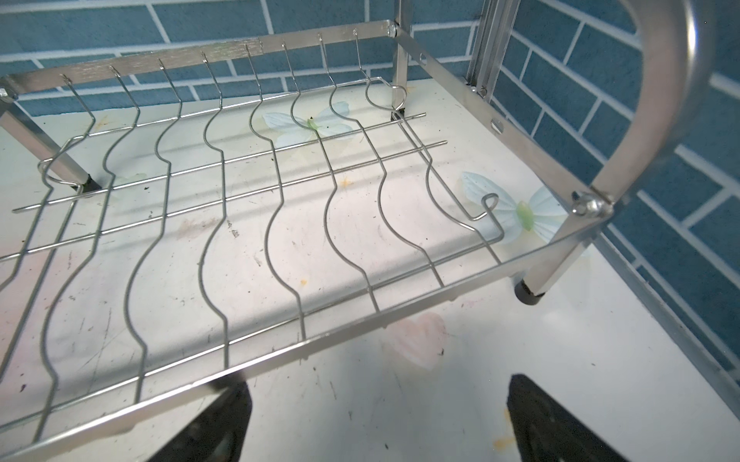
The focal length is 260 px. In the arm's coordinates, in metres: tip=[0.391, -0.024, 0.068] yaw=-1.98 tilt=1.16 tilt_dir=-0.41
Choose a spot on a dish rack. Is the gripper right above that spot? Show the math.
Dish rack: pixel (255, 172)
Where the gripper would land: (375, 415)
Gap right in the image ≈ -0.114 m
Gap up in the image ≈ 0.182 m
Image right, in the arm's axes = (cos(yaw), sin(yaw)) = (cos(-1.98), sin(-1.98)) = (-0.398, -0.917)
Image up, in the arm's axes = (-sin(yaw), cos(yaw)) = (0.917, -0.398)
Move = gap right × image right + gap up × image up = -0.114 × (-0.398, -0.917) + 0.182 × (0.917, -0.398) = (0.212, 0.032) m
Target = tip + move = (0.391, -0.024) + (0.212, 0.032) = (0.603, 0.008) m
Distance to move = √(0.212² + 0.032²) = 0.214 m
Lined up (within 0.02 m)? 0.214 ≥ 0.02, so no
